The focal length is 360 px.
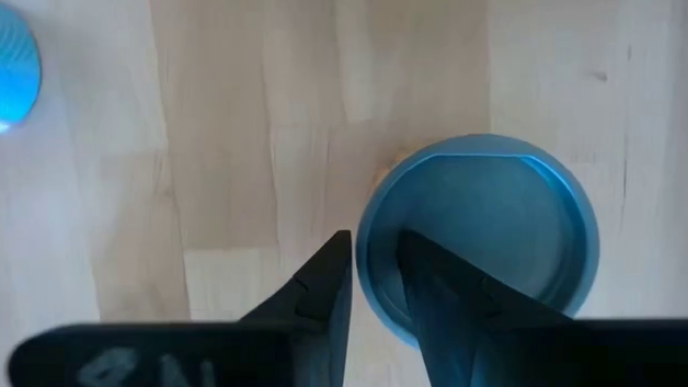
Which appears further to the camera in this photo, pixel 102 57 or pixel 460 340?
pixel 102 57

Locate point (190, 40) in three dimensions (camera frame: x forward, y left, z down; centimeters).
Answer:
(15.0, 6.6, -6.6)

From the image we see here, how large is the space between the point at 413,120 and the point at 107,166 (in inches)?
5.48

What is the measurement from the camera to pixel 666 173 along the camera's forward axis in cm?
13.6

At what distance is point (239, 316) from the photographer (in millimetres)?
163

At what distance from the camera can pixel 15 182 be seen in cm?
16.7

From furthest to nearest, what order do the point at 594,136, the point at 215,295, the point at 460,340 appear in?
the point at 215,295 > the point at 594,136 > the point at 460,340

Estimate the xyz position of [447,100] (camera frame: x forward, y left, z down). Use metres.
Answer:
(0.142, -0.042, -0.038)

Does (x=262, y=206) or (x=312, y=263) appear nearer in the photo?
(x=312, y=263)

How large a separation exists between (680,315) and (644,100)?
0.088 meters

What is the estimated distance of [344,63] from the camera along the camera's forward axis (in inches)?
5.68

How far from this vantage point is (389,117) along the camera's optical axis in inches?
5.71

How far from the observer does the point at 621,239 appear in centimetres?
14.1

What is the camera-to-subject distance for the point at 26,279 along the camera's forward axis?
6.82 inches

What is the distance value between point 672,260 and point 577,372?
0.474 ft

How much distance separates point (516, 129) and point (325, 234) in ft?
0.292

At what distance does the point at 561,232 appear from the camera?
0.366 ft

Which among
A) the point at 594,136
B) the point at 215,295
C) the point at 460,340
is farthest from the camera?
the point at 215,295

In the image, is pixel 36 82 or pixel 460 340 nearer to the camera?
pixel 460 340

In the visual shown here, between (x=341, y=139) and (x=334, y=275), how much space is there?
84mm

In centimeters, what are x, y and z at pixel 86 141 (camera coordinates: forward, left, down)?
(16.1, 11.9, -2.4)

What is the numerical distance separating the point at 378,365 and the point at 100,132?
0.165 meters

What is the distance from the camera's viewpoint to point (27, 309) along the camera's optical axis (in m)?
0.175
